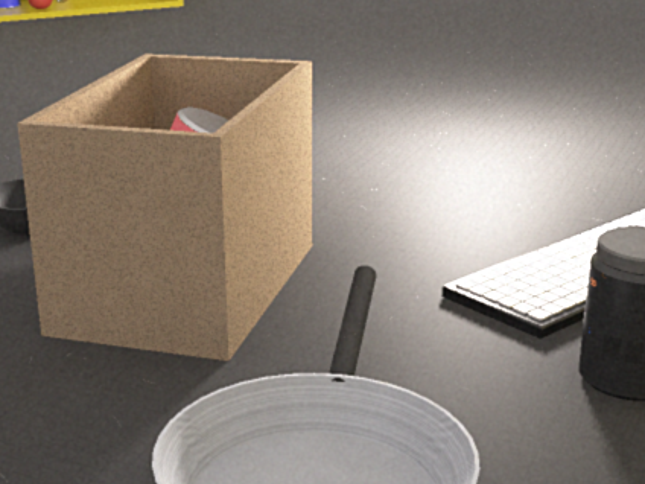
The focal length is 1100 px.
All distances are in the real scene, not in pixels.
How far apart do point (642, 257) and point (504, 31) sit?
1.615 m

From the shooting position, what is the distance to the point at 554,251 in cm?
124.3

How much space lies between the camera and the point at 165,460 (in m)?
0.813

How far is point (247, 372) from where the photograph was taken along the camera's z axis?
1.016 metres

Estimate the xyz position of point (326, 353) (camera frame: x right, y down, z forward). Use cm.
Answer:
(0.3, 10.7, 105.1)

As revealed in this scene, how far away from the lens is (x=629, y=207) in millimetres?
1423

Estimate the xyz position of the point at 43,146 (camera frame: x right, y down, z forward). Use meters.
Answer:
(-0.259, -0.088, 1.003)

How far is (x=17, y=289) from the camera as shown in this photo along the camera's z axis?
1.186 m

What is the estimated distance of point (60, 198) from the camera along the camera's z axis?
1.019m

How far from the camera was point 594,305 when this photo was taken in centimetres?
96.6

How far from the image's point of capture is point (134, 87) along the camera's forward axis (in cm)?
122.5

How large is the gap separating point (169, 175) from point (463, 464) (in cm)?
36.7

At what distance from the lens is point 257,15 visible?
2.681 meters

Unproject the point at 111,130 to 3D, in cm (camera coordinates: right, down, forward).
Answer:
(-19.0, -10.1, 97.9)

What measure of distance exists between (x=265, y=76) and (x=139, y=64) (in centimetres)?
14.3
